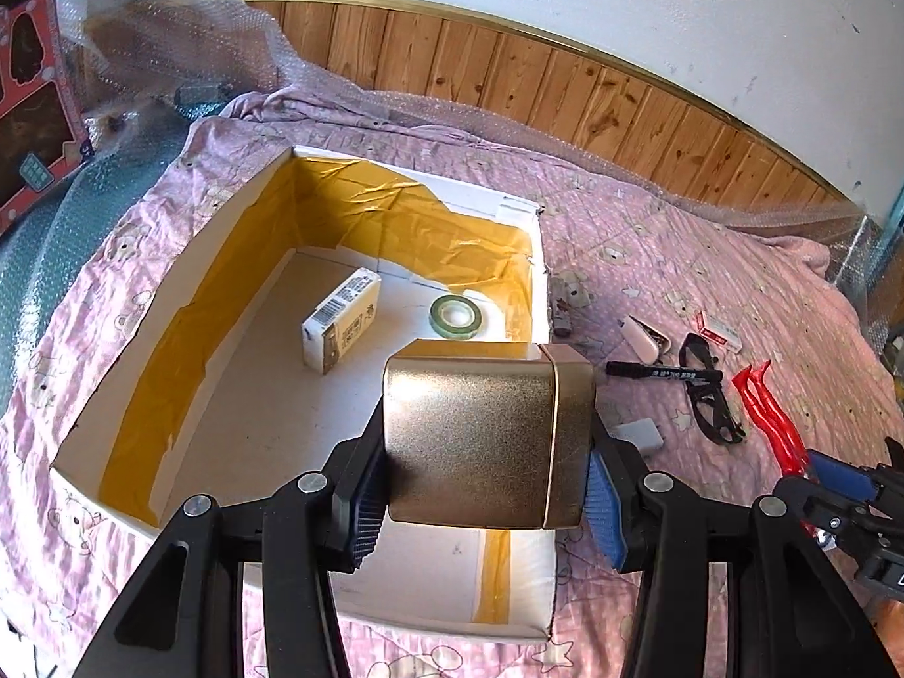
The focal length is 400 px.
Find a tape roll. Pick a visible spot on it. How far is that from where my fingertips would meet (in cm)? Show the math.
Where the fingertips would meet: pixel (483, 405), depth ≈ 13.1 cm
Tape roll: pixel (453, 315), depth ≈ 36.9 cm
Forward = object depth − fingertip depth = 36.9 − 13.1 = 23.8 cm
Right of the fingertips ≈ -2.8 cm
Down from the fingertips ≈ -2.1 cm
Total distance = √(forward² + right² + down²) = √(23.8² + (-2.8)² + (-2.1)²) = 24.1 cm
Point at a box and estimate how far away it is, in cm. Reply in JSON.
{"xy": [183, 416], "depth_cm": 21.0}
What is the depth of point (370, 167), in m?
0.307
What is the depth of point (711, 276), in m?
0.590
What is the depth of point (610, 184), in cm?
70.0
